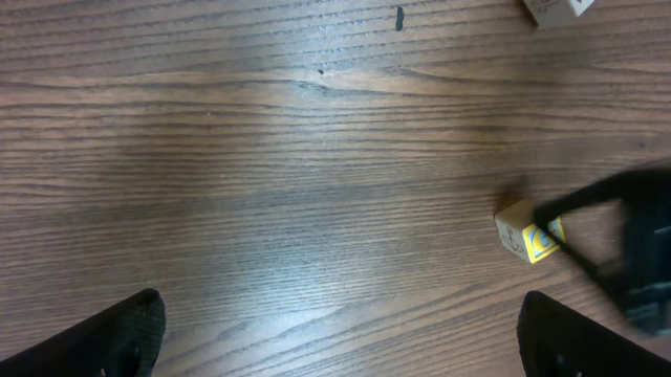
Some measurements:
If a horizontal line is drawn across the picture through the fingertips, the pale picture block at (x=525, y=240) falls above it.
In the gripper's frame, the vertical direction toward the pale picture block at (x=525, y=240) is down.
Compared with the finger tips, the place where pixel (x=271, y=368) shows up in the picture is lower.
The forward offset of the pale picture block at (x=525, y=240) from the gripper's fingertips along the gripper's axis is 0.120 m.
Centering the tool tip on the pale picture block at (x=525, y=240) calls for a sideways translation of 0.128 m to the right.
